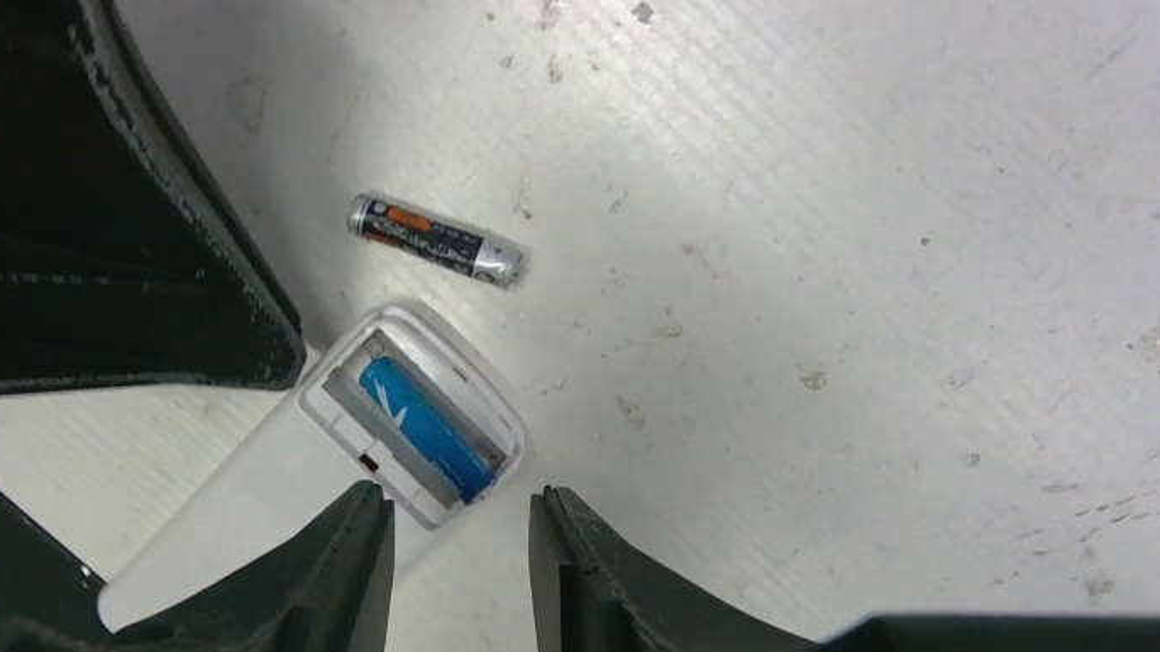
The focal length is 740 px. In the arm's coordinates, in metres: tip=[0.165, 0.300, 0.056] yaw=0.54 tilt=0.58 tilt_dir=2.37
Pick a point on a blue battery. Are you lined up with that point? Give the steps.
Blue battery: pixel (422, 422)
Going straight down, the gripper lands at: (483, 438)
Gap right in the image: about -0.015 m
Gap up in the image: about 0.004 m
Image right, in the arm's axes = (cos(yaw), sin(yaw)) = (cos(0.54), sin(0.54)) = (0.858, 0.514)
Image up, in the arm's axes = (-sin(yaw), cos(yaw)) = (-0.514, 0.858)
Move = gap right * image right + gap up * image up = -0.015 * (0.858, 0.514) + 0.004 * (-0.514, 0.858) = (-0.015, -0.004) m
Target = tip + move = (0.165, 0.300) + (-0.015, -0.004) = (0.150, 0.296) m
Distance to move = sqrt((-0.015)^2 + (-0.004)^2) = 0.016 m
Lined up (within 0.02 m)? 0.016 < 0.02, so yes
